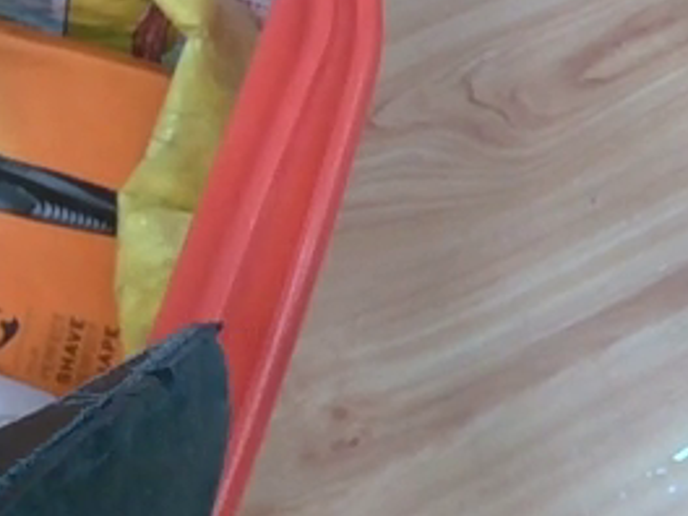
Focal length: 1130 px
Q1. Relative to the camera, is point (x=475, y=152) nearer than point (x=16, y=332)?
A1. Nope

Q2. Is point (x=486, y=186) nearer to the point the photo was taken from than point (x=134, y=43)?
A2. Nope

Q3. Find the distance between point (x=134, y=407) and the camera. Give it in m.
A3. Roughly 0.120 m

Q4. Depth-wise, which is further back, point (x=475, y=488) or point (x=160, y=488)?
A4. Point (x=475, y=488)

